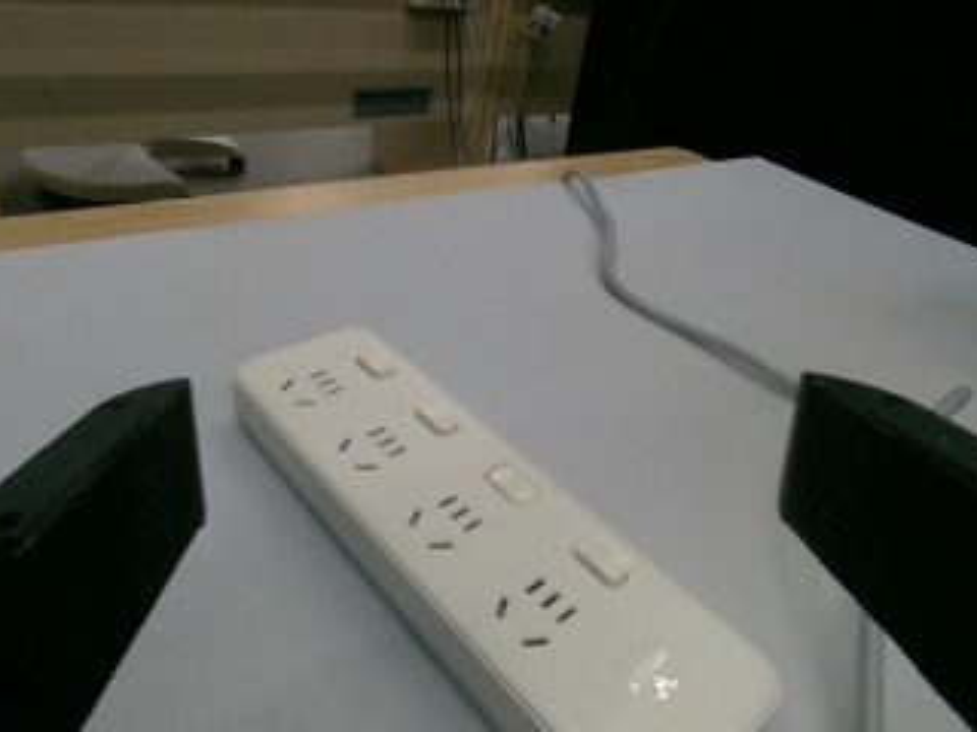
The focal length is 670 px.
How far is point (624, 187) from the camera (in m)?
0.597
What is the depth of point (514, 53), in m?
1.705
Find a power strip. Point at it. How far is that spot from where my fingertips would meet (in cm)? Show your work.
Where the fingertips would meet: at (478, 410), depth ≈ 11.4 cm
Power strip: at (581, 648), depth ≈ 19.1 cm
Ahead = object depth - fingertip depth = 19.1 - 11.4 = 7.7 cm
Right of the fingertips ≈ 3.7 cm
Down from the fingertips ≈ 7.4 cm
Distance = √(ahead² + right² + down²) = √(7.7² + 3.7² + 7.4²) = 11.3 cm
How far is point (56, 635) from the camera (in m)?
0.065
